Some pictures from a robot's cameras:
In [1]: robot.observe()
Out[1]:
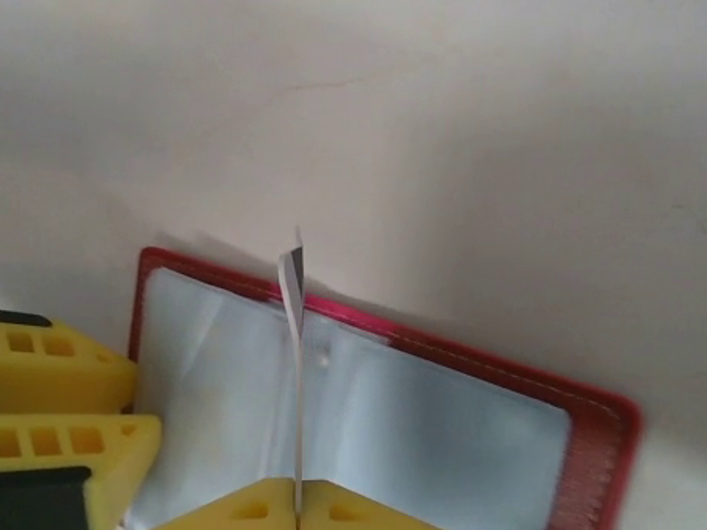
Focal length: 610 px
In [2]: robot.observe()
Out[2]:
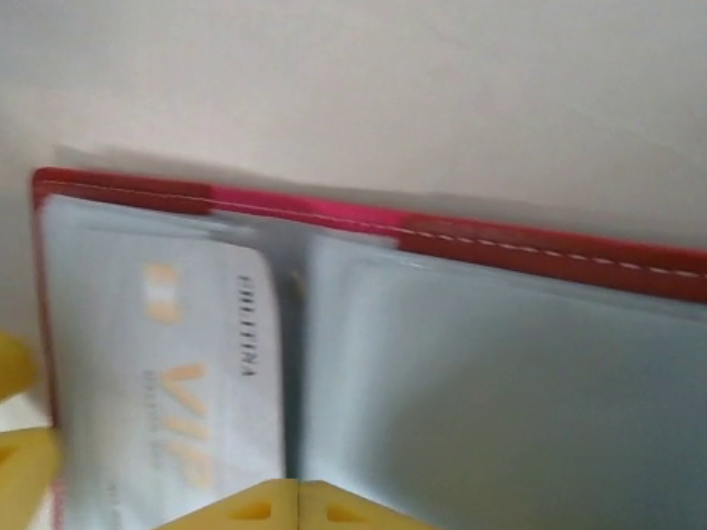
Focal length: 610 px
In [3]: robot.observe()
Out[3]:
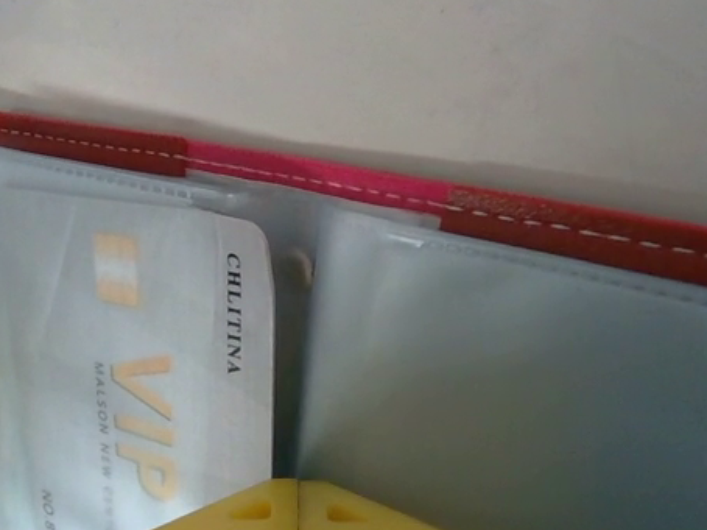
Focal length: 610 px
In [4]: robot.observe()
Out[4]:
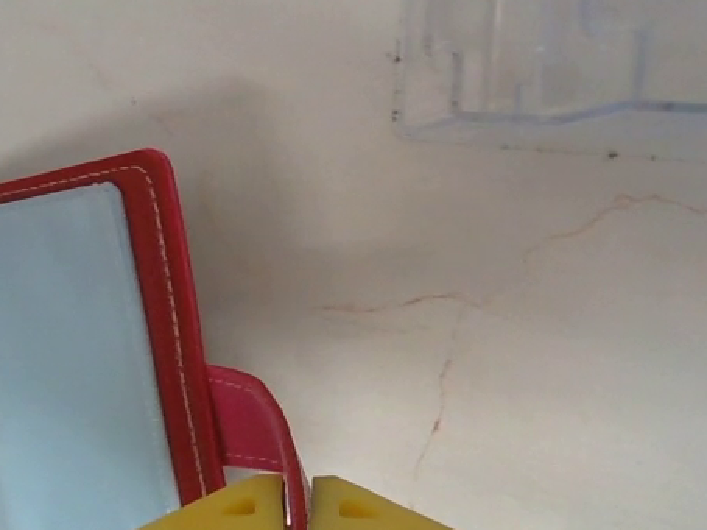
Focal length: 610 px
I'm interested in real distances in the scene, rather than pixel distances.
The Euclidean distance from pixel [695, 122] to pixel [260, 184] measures 11 cm.
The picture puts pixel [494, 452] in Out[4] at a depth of 17 cm.
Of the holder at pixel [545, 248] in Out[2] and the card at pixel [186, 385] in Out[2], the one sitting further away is the card.
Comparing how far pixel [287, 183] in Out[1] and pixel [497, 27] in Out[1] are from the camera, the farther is pixel [287, 183] in Out[1].
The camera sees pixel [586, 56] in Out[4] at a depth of 16 cm.
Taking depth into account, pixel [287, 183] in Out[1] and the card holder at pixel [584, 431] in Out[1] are 10 cm apart.
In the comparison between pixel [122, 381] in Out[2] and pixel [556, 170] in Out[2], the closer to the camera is pixel [556, 170] in Out[2].
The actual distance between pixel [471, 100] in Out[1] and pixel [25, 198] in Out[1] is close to 21 cm.
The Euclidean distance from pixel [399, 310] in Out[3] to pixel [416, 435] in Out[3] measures 2 cm.
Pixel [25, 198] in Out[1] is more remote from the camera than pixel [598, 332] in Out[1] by 12 cm.
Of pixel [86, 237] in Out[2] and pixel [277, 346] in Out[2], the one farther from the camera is pixel [86, 237] in Out[2].
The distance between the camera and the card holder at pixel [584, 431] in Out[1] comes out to 14 cm.
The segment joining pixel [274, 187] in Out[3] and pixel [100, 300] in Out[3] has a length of 4 cm.
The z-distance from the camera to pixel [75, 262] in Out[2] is 13 cm.
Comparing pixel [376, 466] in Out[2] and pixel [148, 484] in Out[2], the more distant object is pixel [148, 484] in Out[2].
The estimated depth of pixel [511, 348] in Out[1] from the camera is 15 cm.
